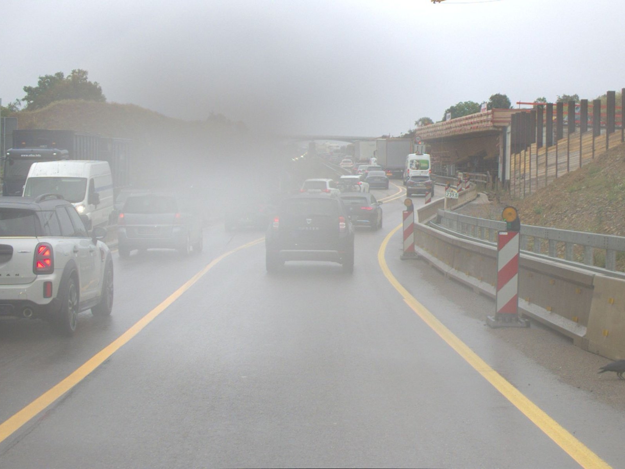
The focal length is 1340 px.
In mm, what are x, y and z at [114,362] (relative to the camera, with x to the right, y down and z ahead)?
(-1943, 1249, 13140)

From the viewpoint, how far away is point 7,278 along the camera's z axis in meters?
14.0

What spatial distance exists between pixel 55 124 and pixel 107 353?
96.0 inches

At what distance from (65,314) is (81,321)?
0.23 m

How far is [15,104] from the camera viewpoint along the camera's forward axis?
13.9 m

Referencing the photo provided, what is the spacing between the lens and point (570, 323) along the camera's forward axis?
54.0ft

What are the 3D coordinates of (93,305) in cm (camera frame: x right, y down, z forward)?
(-232, 74, 1420)

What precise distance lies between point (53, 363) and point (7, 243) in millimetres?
1338

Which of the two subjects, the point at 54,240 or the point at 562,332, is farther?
the point at 562,332

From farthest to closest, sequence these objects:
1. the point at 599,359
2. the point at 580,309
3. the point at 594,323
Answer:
the point at 580,309 > the point at 594,323 > the point at 599,359

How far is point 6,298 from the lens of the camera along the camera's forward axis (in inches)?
547

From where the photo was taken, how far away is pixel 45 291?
544 inches

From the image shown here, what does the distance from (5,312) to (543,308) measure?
6.58 m

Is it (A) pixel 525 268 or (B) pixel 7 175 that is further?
(A) pixel 525 268

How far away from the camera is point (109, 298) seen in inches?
555

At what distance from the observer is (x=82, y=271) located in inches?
556

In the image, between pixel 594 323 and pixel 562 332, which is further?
pixel 562 332

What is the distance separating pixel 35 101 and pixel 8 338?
8.10 feet

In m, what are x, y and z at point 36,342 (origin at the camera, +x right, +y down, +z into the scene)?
(-2.89, 1.13, 14.07)

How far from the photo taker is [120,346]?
1420 cm

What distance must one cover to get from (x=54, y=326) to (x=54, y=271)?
1.87ft

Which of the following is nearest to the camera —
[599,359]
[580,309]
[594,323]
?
[599,359]

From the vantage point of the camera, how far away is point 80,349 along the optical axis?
14050 millimetres
